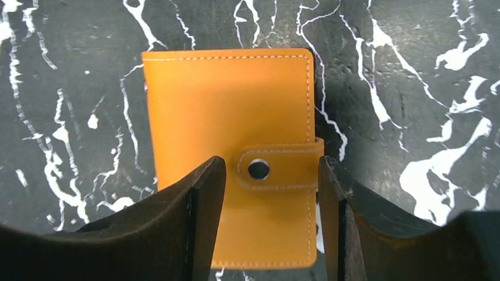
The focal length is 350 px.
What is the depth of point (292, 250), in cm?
16.6
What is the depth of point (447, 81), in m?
0.154
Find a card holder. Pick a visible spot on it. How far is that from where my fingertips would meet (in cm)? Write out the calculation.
Where the fingertips would meet: at (269, 164), depth ≈ 14.9 cm
Card holder: at (227, 107), depth ≈ 15.1 cm
Ahead = object depth - fingertip depth = 15.1 - 14.9 = 0.2 cm
Right of the fingertips ≈ -1.8 cm
Down from the fingertips ≈ -2.4 cm
Straight-line distance = sqrt(ahead^2 + right^2 + down^2) = sqrt(0.2^2 + (-1.8)^2 + (-2.4)^2) = 3.0 cm
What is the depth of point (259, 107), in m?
0.151
